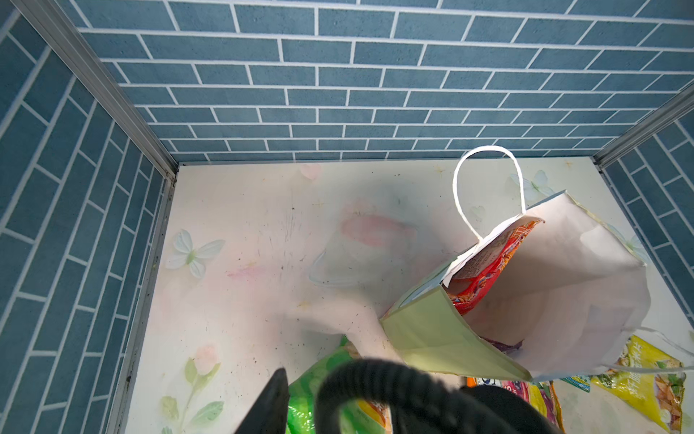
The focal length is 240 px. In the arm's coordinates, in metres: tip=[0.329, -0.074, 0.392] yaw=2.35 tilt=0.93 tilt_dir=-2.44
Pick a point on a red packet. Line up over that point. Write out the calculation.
Red packet: pixel (487, 259)
Spot straight below the gripper: (339, 370)
Gap right in the image ≈ 0.227 m
Gap up in the image ≈ 0.117 m
Image right, in the arm's axes = (cos(yaw), sin(yaw)) = (cos(2.35), sin(2.35)) = (-0.703, 0.711)
Image up, in the arm's axes = (-sin(yaw), cos(yaw)) = (-0.711, -0.703)
Move = gap right × image right + gap up × image up = 0.227 × (-0.703, 0.711) + 0.117 × (-0.711, -0.703) = (-0.243, 0.079) m
Target = tip + move = (0.329, -0.074) + (-0.243, 0.079) = (0.086, 0.005) m
Distance to move = √((-0.243)² + 0.079²) = 0.256 m
Lined up before the move (within 0.02 m)? 0.256 ≥ 0.02, so no
